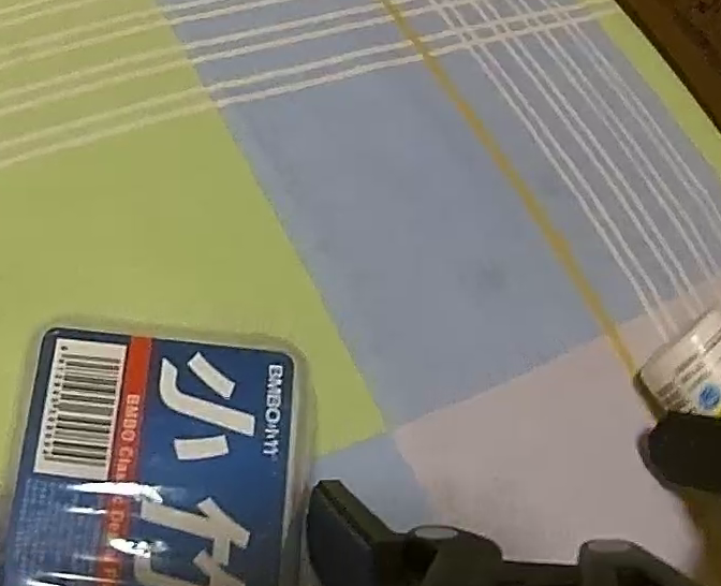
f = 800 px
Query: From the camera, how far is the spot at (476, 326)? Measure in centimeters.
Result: about 19.8 cm
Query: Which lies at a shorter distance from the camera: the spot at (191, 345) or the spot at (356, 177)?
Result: the spot at (191, 345)
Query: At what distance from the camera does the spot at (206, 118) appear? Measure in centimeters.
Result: about 20.8 cm
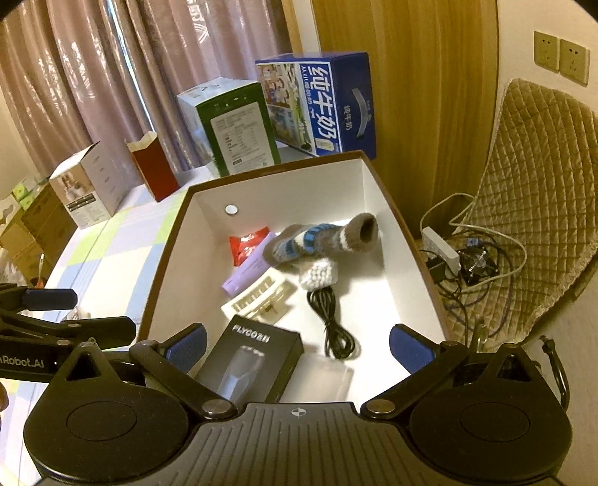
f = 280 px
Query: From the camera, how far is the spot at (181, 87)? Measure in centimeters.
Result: about 112.6 cm
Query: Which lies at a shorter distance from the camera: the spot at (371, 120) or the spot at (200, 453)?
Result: the spot at (200, 453)
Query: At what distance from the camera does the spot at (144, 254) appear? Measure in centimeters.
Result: about 47.5 cm
